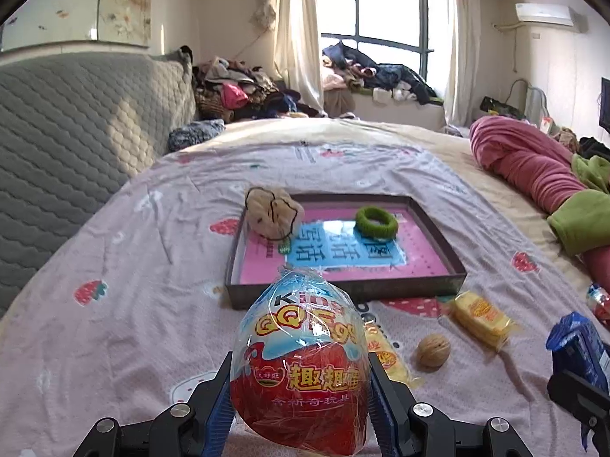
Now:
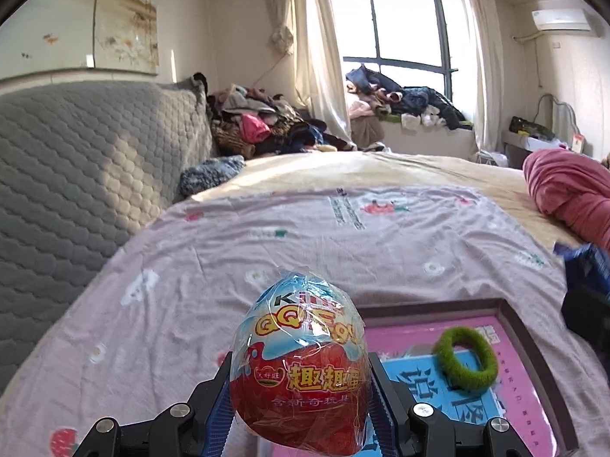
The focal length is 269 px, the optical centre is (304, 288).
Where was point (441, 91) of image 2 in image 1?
[416, 69]
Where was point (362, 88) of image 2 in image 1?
[338, 63]
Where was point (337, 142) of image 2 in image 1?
[309, 111]
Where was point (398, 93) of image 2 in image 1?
[372, 68]
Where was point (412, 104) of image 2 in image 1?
[385, 79]
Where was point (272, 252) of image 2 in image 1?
[248, 175]
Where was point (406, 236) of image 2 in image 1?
[347, 167]
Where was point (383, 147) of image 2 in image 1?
[352, 117]
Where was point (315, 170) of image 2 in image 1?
[285, 130]
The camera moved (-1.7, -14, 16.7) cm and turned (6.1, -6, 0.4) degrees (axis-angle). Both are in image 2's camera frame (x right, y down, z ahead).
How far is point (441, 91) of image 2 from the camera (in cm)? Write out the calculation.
Same point in image 1: (416, 69)
Lens distortion: too large to triangulate
Depth ≈ 229.6 cm
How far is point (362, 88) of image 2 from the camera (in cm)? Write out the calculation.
Same point in image 1: (338, 63)
Lens distortion: too large to triangulate
Depth ≈ 203.0 cm
